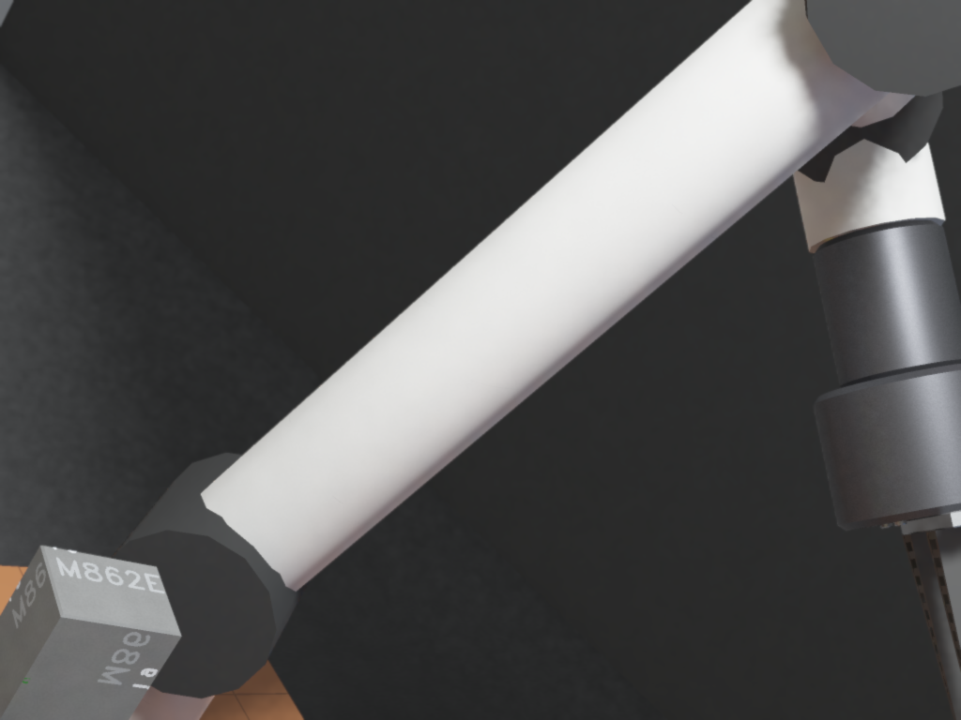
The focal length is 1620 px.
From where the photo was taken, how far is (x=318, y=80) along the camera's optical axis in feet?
11.311

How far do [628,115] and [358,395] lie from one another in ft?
0.488

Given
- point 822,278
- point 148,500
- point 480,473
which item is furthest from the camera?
point 480,473

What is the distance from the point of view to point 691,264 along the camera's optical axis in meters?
3.012

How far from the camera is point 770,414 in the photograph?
2939mm

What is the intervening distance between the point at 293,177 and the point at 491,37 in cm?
56.1

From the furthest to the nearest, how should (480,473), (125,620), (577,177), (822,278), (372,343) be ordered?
(480,473), (822,278), (372,343), (577,177), (125,620)

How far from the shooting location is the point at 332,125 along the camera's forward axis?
3.432 m

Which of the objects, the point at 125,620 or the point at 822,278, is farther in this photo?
the point at 822,278

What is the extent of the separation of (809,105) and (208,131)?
3162 millimetres

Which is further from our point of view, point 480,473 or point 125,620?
point 480,473

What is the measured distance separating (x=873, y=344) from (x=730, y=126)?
14.3cm

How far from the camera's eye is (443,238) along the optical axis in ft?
10.810

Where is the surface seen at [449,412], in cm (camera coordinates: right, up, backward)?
(-1.2, -2.0, -61.7)

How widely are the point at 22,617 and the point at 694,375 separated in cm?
251.6

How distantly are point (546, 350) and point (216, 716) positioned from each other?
328 millimetres

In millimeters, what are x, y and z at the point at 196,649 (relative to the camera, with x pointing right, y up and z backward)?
(-114, -116, -651)

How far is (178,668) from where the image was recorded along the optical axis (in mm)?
655

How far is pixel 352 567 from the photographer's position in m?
2.888

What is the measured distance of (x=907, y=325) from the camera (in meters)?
0.658

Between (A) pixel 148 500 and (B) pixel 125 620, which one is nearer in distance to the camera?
(B) pixel 125 620

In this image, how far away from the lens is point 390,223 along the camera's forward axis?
11.028ft

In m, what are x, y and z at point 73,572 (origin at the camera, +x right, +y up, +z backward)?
(-0.141, -0.074, -0.562)
